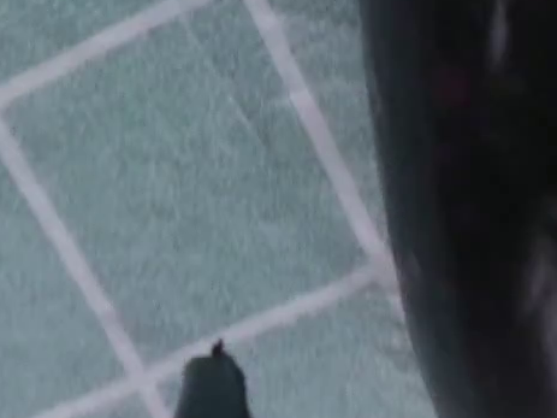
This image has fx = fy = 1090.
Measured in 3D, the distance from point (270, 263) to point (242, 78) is 3 cm.
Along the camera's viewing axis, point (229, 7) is 15 cm out.
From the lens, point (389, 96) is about 13 cm away.
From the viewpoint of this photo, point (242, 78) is 15 cm away.
